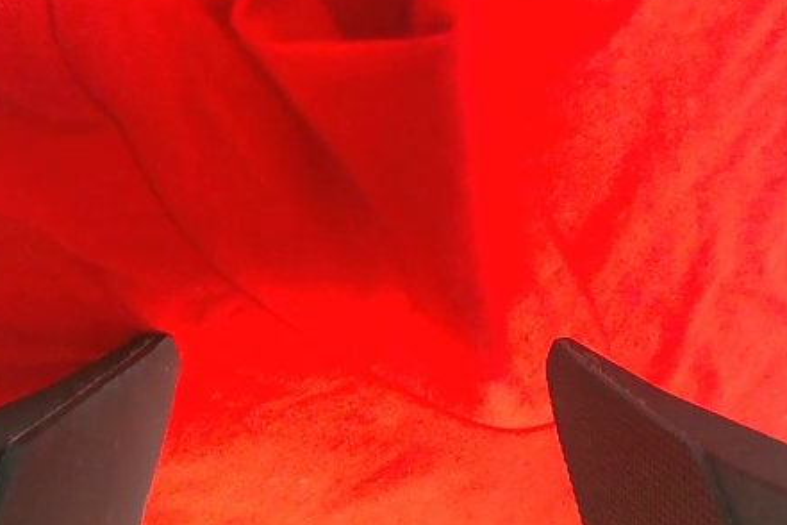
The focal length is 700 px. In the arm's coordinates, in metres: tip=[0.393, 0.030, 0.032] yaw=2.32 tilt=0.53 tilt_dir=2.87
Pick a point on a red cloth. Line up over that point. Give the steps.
Red cloth: pixel (368, 115)
Where the gripper would land: (338, 327)
Gap right in the image ≈ 0.008 m
Gap up in the image ≈ 0.048 m
Image right, in the arm's axes = (cos(yaw), sin(yaw)) = (cos(2.32), sin(2.32)) = (-0.681, 0.732)
Image up, in the arm's axes = (-sin(yaw), cos(yaw)) = (-0.732, -0.681)
Move = gap right · image right + gap up · image up = 0.008 · (-0.681, 0.732) + 0.048 · (-0.732, -0.681) = (-0.041, -0.027) m
Target = tip + move = (0.393, 0.030) + (-0.041, -0.027) = (0.352, 0.003) m
Distance to move = √((-0.041)² + (-0.027)²) = 0.049 m
Lined up before moving (within 0.02 m)? 0.049 ≥ 0.02, so no
